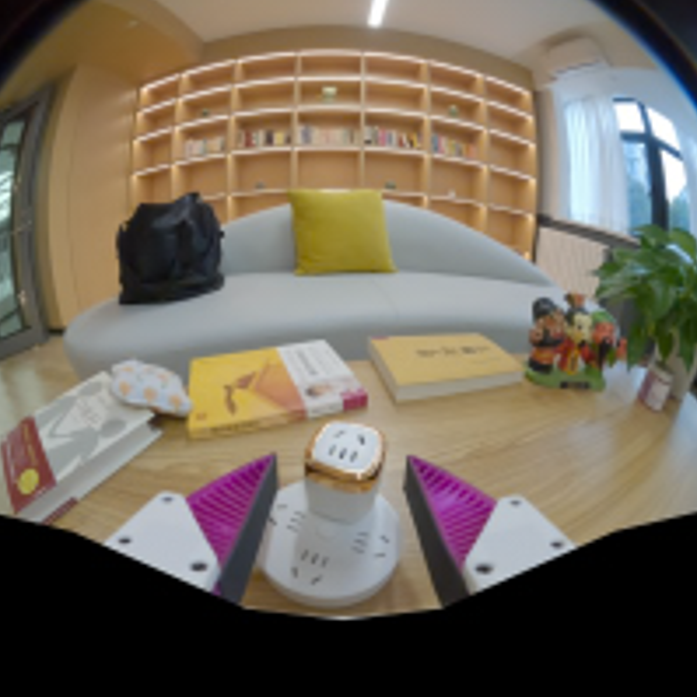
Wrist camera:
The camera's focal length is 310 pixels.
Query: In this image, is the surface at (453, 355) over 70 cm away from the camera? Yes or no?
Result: No.
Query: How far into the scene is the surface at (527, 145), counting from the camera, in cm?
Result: 212.6 cm.
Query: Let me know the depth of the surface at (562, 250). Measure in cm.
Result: 219.0 cm.
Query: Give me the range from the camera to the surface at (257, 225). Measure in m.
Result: 1.155 m.
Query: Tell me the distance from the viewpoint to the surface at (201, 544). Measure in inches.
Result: 2.8 in.
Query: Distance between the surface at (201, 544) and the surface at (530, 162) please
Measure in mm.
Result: 3403 mm.
